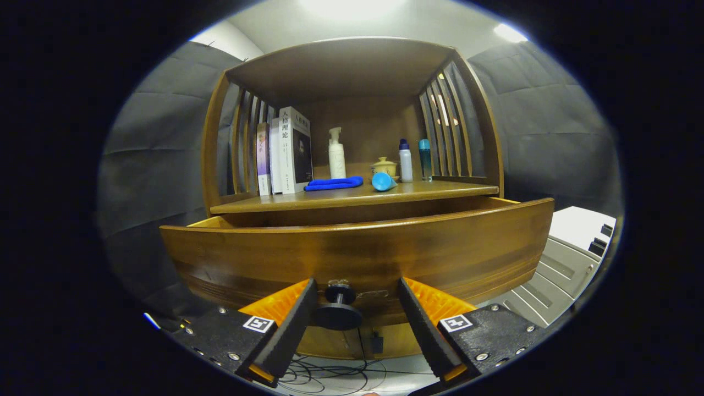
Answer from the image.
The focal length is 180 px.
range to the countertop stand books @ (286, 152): 414 mm.
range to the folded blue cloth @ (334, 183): 450 mm.
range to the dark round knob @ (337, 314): 108 mm.
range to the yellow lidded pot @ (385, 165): 462 mm.
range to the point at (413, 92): 485 mm.
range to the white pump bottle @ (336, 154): 485 mm.
